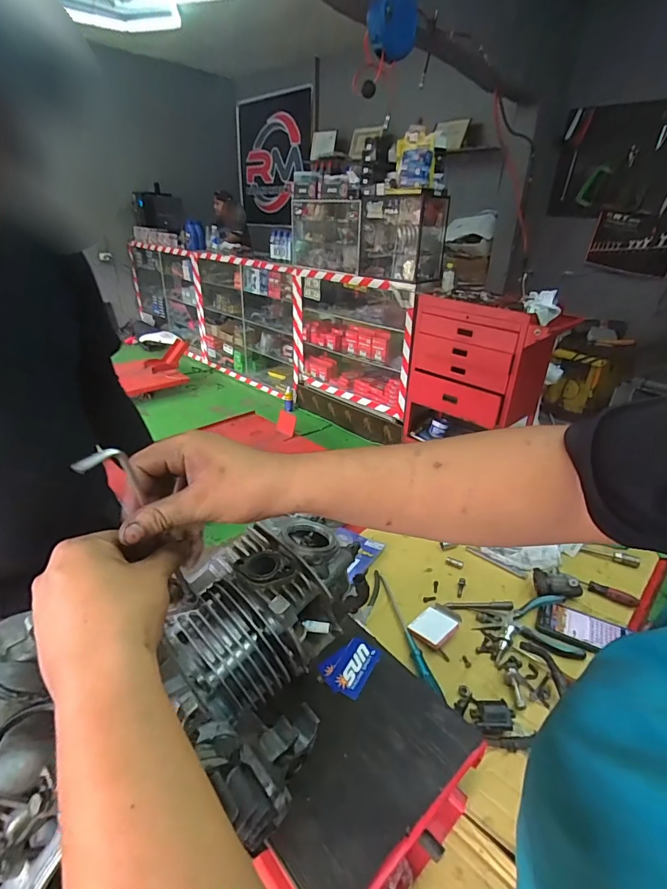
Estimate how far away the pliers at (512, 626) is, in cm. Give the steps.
Opposite edges: (490, 658), (582, 646)
Physical span across the line of sight ≈ 17.0 cm
Span in the image = √((582 − 490)² + (658 − 646)²) = 93 px
Focal length ≈ 430 px
Distance from the camera = focal length × physical span / span in the image = 430 × 17.0 / 93 = 78.6 cm
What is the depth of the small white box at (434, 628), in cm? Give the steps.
Opposite edges: (418, 615), (451, 638)
Physical span across the line of sight ≈ 7.3 cm
Span in the image = √((451 − 418)² + (638 − 615)²) = 40 px
Distance from the camera = focal length × physical span / span in the image = 430 × 7.3 / 40 = 78.5 cm
